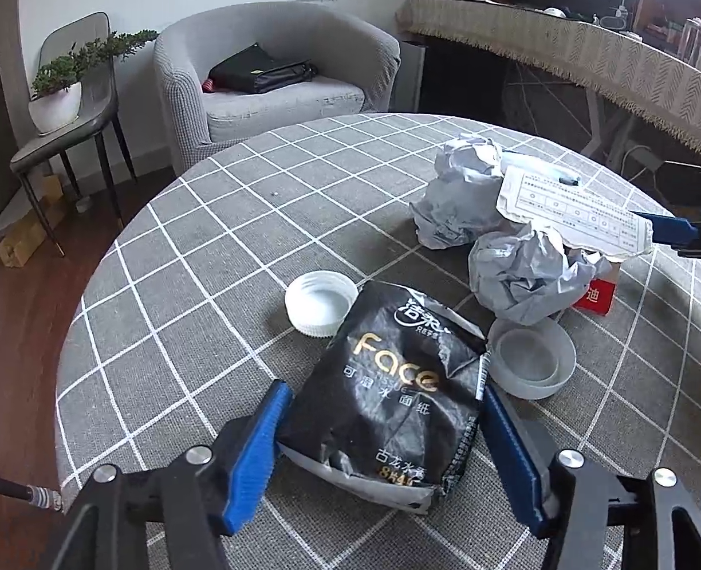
- Determine whether the shallow white lid at pixel column 532, row 358 is positioned at a distance of less than 300 millimeters from the camera.
A. No
B. Yes
- B
- camera to the long sideboard at pixel column 588, row 55 longer than camera to the grey armchair at pixel column 302, row 98?
A. Yes
B. No
- B
- Determine whether pixel column 142, row 407 or the round table at pixel column 204, row 284 is closer to the camera.
A. pixel column 142, row 407
B. the round table at pixel column 204, row 284
- A
